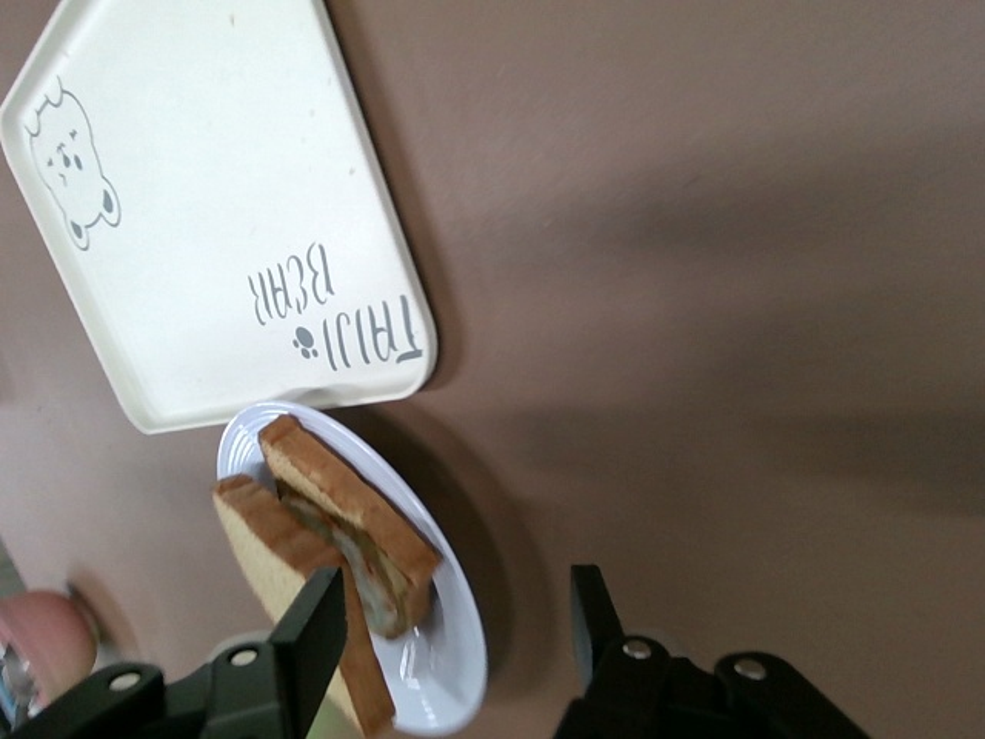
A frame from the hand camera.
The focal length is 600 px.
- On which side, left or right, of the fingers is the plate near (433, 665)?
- For the plate near (433, 665), it's left.
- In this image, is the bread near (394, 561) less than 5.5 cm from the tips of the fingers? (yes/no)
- no
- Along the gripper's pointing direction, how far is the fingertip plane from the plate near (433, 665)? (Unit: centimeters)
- 15.7 cm in the pointing direction.
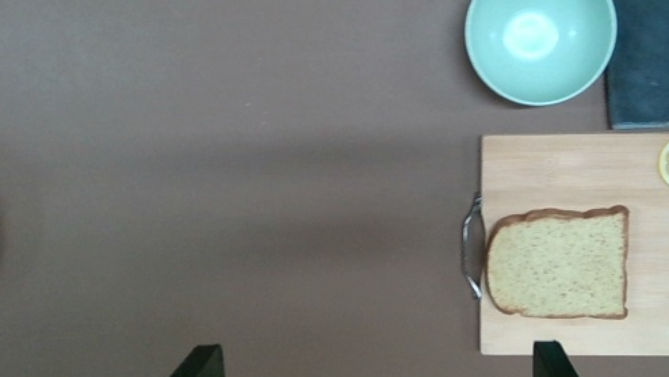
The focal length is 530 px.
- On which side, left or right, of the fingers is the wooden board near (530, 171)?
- For the wooden board, it's right.
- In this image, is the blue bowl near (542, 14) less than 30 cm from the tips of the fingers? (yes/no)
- no
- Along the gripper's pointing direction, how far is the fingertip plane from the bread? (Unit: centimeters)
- 35.5 cm in the pointing direction.
